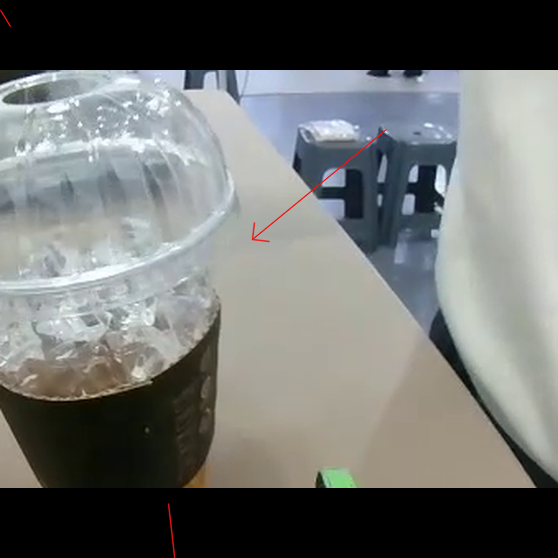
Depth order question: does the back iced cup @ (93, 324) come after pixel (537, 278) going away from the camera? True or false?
false
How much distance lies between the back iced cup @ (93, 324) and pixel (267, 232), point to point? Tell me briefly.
My estimate is 33.1cm.
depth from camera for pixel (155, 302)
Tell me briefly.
Roughly 14.0cm from the viewpoint.
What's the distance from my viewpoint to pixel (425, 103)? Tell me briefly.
Roughly 408.4cm.
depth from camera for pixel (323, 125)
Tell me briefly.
Somewhere near 217.7cm.
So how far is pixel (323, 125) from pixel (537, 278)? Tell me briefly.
Just about 196.8cm.
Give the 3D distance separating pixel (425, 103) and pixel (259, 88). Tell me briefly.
121.0cm
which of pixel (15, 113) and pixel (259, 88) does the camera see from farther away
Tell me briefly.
Farther: pixel (259, 88)
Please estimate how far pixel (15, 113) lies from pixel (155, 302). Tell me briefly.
Around 5.6cm, point to point.
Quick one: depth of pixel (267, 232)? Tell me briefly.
Approximately 45.8cm.
